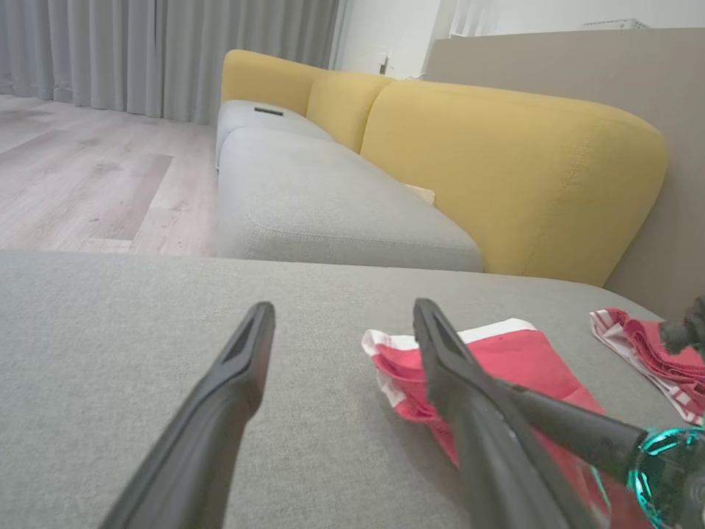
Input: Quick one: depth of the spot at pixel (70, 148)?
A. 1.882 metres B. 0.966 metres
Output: A
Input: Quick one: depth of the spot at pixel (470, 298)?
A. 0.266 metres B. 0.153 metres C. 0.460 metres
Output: C
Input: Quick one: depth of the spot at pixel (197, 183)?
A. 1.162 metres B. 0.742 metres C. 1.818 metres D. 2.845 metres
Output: C
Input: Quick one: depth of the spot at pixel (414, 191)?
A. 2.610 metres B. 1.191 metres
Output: B
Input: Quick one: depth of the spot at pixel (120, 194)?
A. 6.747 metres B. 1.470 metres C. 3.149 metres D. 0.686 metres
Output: B
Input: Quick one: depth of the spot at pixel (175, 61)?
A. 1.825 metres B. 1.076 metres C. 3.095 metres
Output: C
